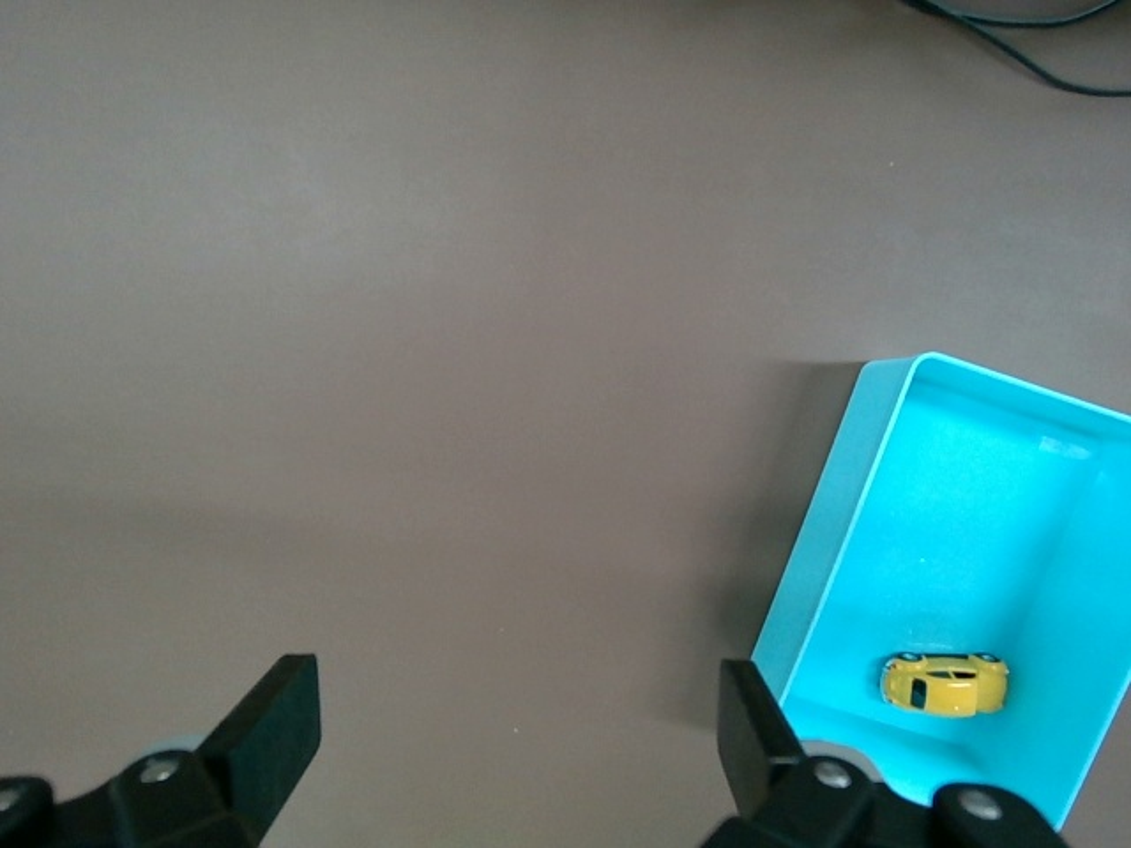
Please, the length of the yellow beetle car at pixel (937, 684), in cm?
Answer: around 10.1 centimetres
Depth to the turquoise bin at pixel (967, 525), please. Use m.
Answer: around 0.579 metres
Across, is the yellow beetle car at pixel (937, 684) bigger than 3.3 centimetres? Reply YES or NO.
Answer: YES
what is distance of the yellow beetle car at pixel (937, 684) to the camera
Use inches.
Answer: around 22.2 inches
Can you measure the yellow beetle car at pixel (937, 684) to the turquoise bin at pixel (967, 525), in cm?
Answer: around 13.5 centimetres
